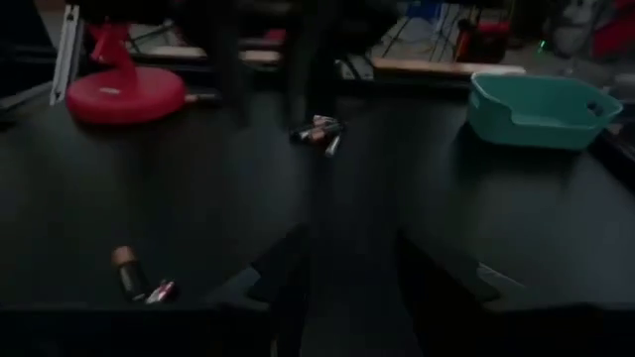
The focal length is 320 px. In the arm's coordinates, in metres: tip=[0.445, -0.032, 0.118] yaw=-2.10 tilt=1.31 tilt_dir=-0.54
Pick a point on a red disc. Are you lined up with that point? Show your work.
Red disc: at (111, 98)
Where the gripper would land, going straight down: below the image
Gap right in the image: about -0.270 m
Gap up in the image: about 0.307 m
Image right, in the arm's axes = (cos(yaw), sin(yaw)) = (cos(-2.10), sin(-2.10)) = (-0.505, -0.863)
Image up, in the arm's axes = (-sin(yaw), cos(yaw)) = (0.863, -0.505)
Move = gap right * image right + gap up * image up = -0.270 * (-0.505, -0.863) + 0.307 * (0.863, -0.505) = (0.401, 0.078) m
Target = tip + move = (0.445, -0.032) + (0.401, 0.078) = (0.846, 0.046) m
Length of the move = sqrt(0.401^2 + 0.078^2) = 0.409 m
Lined up (within 0.02 m)? 0.409 >= 0.02, so no
